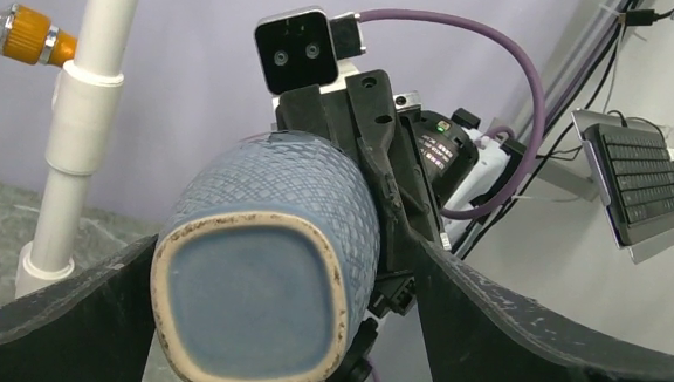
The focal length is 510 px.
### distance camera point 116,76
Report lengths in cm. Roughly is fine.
~29 cm

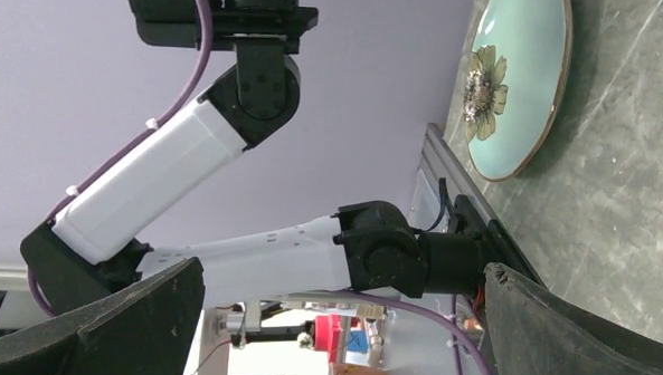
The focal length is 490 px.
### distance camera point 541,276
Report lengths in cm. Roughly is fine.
~38 cm

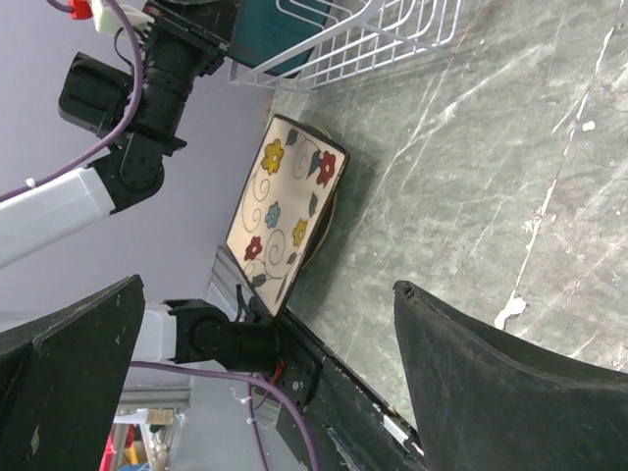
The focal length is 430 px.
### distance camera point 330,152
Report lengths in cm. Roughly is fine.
~46 cm

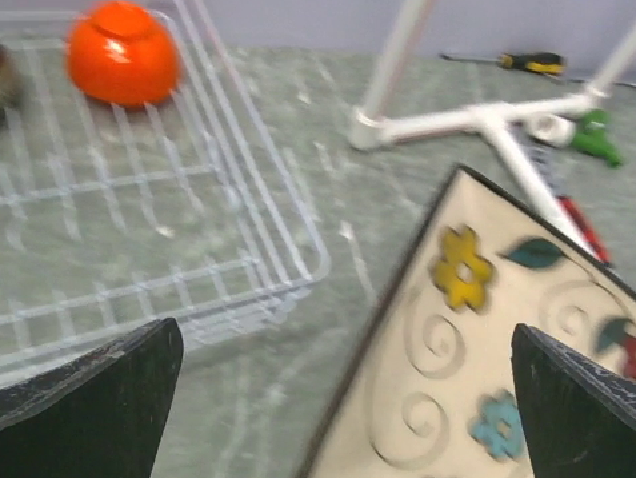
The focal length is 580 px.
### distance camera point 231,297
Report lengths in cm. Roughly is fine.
~52 cm

